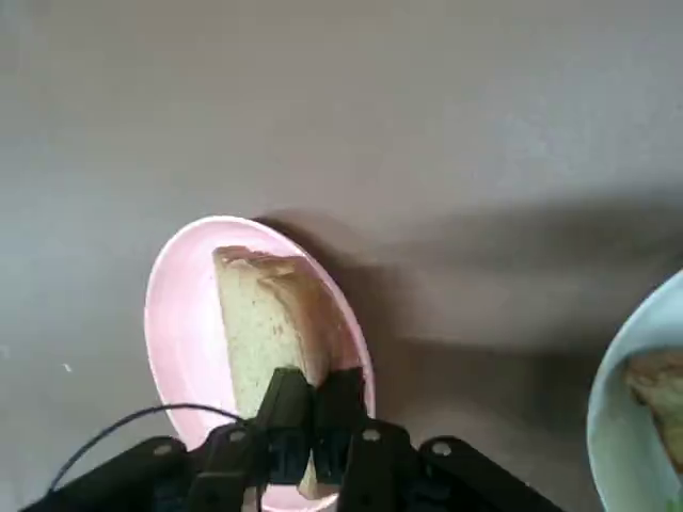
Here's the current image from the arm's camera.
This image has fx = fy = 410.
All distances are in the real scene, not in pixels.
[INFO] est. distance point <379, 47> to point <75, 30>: 299 mm
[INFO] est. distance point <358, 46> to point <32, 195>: 413 mm
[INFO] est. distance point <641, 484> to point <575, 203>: 120 mm
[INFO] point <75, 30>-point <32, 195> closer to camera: point <75, 30>
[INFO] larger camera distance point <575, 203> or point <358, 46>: point <358, 46>
